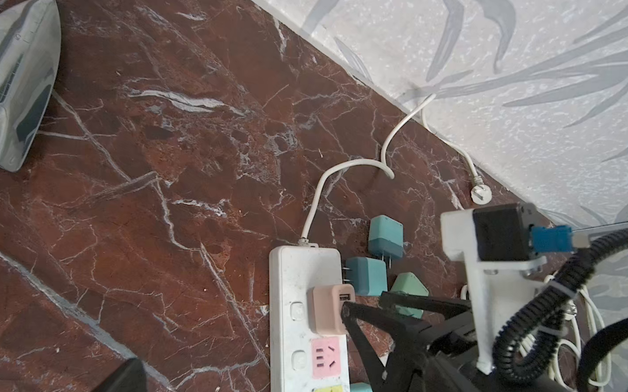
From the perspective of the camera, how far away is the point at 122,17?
308mm

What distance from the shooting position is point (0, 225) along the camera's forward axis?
207mm

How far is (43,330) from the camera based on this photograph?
0.205m

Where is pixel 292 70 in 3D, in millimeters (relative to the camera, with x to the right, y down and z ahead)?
(-32, -165, 423)

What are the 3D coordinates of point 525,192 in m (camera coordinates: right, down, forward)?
(0.467, -0.006, 0.716)

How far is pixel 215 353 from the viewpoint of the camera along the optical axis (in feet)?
0.879

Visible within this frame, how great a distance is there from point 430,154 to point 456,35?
0.174 m

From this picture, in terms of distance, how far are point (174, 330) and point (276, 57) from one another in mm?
341

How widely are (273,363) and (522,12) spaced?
50.5 centimetres

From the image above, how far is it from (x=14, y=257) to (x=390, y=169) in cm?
45.0

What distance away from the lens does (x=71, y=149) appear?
0.248 metres

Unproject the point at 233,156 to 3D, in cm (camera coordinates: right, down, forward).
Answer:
(-9.3, -4.2, 33.5)

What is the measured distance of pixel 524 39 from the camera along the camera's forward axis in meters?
0.452

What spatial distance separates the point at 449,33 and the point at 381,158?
191mm

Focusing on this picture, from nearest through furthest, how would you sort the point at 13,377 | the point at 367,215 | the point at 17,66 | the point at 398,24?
the point at 13,377, the point at 17,66, the point at 367,215, the point at 398,24

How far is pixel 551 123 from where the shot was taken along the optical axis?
56.2 centimetres

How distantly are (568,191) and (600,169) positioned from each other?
80 millimetres

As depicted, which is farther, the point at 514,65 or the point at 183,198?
the point at 514,65

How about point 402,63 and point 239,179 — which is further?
point 402,63

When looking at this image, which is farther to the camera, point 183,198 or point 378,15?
point 378,15

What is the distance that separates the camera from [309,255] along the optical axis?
0.319 meters

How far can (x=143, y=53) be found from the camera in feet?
1.016

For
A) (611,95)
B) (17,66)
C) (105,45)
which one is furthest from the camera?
(611,95)
